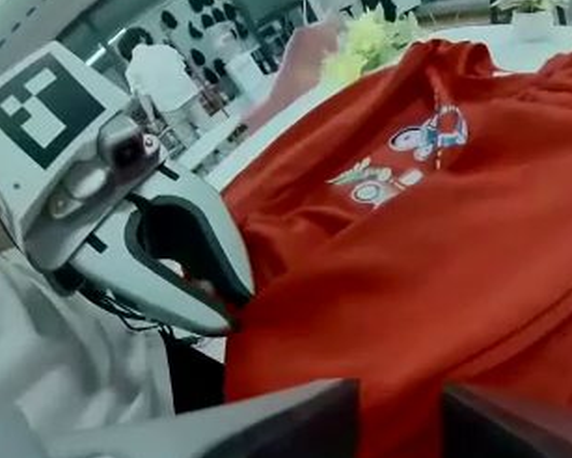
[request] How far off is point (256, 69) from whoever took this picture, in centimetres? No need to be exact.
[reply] 347 centimetres
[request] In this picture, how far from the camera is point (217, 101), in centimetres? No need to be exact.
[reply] 396 centimetres
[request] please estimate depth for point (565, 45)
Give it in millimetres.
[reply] 212 millimetres
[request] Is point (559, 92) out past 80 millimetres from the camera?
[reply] yes
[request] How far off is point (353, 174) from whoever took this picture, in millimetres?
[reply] 276 millimetres
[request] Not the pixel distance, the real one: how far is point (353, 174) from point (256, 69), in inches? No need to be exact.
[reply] 148 inches
